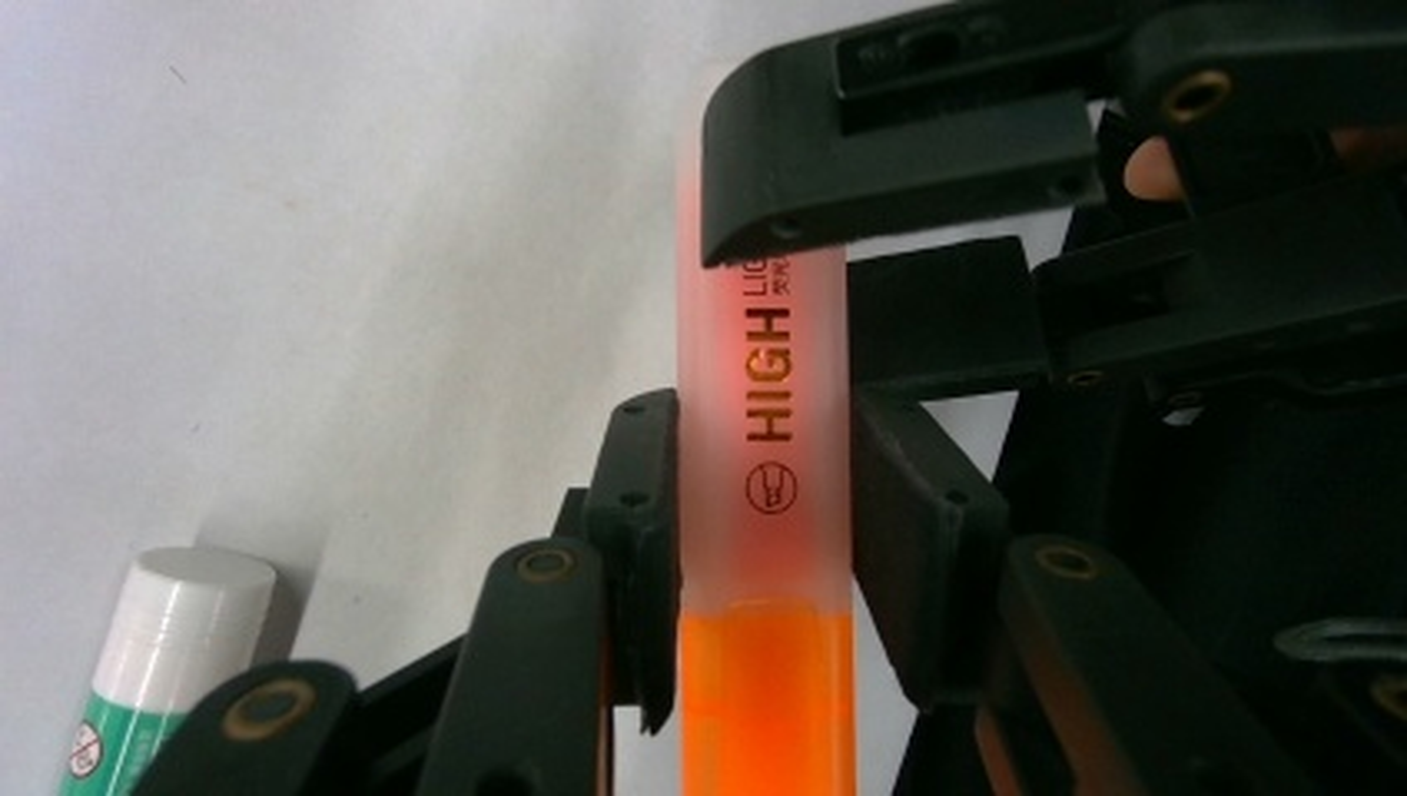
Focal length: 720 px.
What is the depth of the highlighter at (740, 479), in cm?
8.2
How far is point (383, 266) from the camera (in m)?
0.167
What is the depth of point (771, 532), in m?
0.080
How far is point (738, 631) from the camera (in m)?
0.079
